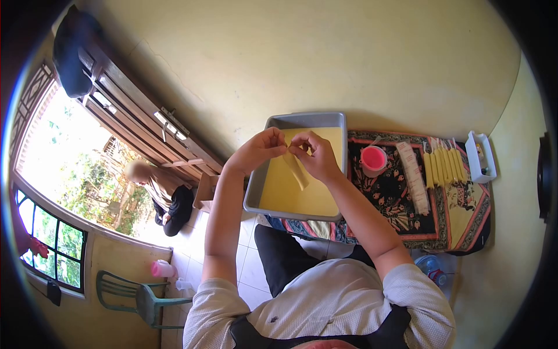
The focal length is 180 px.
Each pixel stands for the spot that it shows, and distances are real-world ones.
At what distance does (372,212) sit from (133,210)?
20.460 ft

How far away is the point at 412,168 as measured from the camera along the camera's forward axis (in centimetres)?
52.1

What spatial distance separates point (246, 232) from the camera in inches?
53.61

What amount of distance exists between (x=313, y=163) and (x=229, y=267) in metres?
0.35

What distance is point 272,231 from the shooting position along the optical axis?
70.1 cm

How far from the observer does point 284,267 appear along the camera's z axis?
63.4 cm

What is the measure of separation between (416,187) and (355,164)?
24.9 centimetres

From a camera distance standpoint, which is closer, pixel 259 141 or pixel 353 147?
pixel 259 141

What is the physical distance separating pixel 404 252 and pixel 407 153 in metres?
0.39

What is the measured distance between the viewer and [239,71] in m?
0.56

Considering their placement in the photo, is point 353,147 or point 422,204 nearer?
point 422,204

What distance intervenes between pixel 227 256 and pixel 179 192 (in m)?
1.36

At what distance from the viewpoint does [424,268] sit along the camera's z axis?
2.381ft

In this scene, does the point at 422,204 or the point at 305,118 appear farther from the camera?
the point at 305,118

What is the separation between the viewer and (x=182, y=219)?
1.58 metres

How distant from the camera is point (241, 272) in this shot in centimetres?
124.9

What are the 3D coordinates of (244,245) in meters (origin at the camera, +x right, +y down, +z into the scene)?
(-0.285, 0.554, 1.342)

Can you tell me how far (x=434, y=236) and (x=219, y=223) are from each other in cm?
67.6

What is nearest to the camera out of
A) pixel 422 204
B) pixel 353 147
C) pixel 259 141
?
pixel 259 141

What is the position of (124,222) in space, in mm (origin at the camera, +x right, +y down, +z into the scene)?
(-4462, 1338, 3535)

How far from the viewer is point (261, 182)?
625 mm

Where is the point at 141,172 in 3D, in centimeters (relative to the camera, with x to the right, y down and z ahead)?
(-130.3, -3.9, 131.2)

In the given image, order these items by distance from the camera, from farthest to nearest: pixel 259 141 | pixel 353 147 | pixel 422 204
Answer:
pixel 353 147 → pixel 422 204 → pixel 259 141
